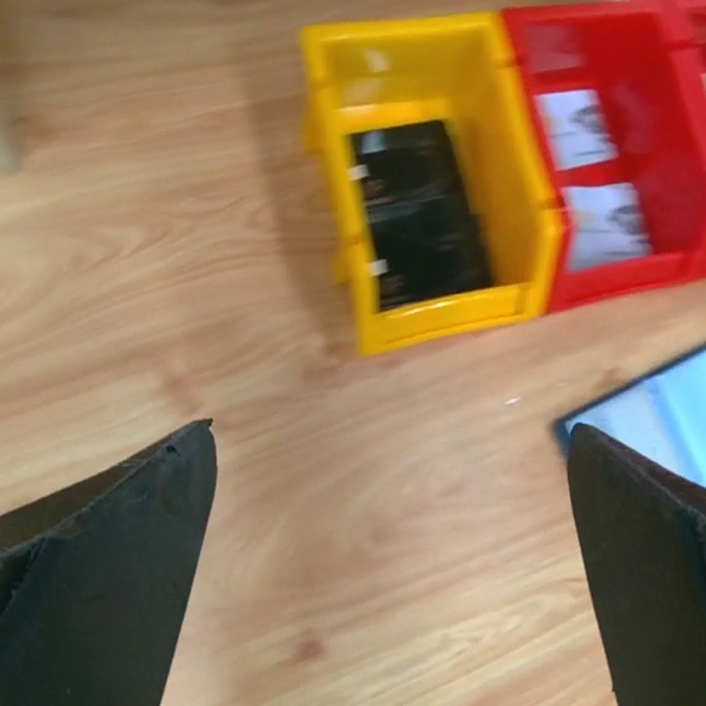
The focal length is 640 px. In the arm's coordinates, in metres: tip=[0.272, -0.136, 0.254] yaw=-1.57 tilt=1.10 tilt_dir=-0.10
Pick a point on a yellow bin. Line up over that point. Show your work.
Yellow bin: at (400, 72)
Spot straight below the gripper: (307, 465)
Error right in the image ≈ 0.044 m
Error up in the image ≈ 0.240 m
Image right, in the arm's axes = (cos(yaw), sin(yaw)) = (cos(-1.57), sin(-1.57)) = (0.001, -1.000)
Image up, in the arm's axes = (-sin(yaw), cos(yaw)) = (1.000, 0.001)
Move = error right * image right + error up * image up = 0.044 * (0.001, -1.000) + 0.240 * (1.000, 0.001) = (0.240, -0.044) m
Goal = tip + move = (0.272, -0.136) + (0.240, -0.044) = (0.512, -0.180) m
Distance to move = sqrt(0.240^2 + (-0.044)^2) = 0.244 m
Already lined up (within 0.02 m)? 0.244 >= 0.02, so no
